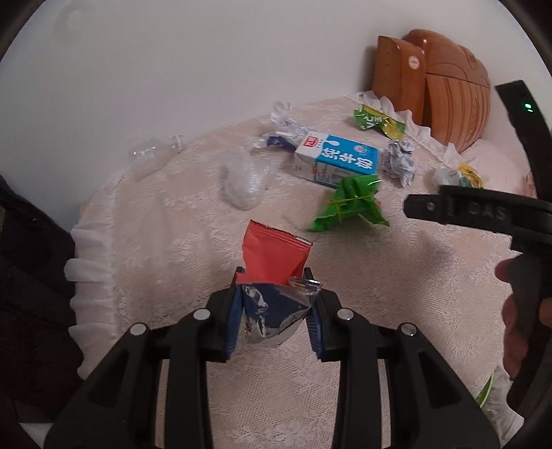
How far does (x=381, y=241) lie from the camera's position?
8.80 inches

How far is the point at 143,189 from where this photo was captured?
0.31 metres

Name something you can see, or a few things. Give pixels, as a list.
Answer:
- lace-covered bed (397,311)

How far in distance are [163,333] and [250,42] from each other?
0.42m

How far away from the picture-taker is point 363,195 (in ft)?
0.68

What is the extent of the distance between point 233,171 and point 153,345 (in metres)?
0.23

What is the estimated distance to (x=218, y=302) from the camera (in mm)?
87

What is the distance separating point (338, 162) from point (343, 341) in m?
0.22

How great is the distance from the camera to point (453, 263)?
19.1 centimetres

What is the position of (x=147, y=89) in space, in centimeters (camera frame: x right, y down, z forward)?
(-20.7, -22.6, 25.5)

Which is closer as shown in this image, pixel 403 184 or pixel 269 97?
pixel 403 184

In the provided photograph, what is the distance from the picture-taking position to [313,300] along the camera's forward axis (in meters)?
0.09

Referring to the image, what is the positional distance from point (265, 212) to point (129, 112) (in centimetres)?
29.5

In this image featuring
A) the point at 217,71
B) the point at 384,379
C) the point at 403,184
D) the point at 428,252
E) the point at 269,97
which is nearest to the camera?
the point at 384,379

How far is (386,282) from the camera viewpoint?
19.5 cm

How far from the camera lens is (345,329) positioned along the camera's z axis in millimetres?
69

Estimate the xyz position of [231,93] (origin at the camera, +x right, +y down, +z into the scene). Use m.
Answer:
(-0.077, -0.247, 0.342)

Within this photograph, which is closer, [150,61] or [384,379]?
[384,379]
